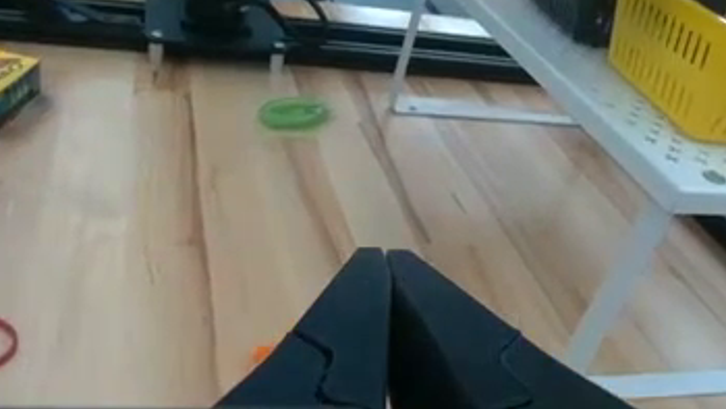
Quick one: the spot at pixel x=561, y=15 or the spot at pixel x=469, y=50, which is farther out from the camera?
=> spot at pixel x=469, y=50
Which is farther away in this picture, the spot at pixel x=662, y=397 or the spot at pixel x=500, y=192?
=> spot at pixel x=500, y=192
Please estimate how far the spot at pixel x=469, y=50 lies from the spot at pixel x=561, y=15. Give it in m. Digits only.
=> 0.295
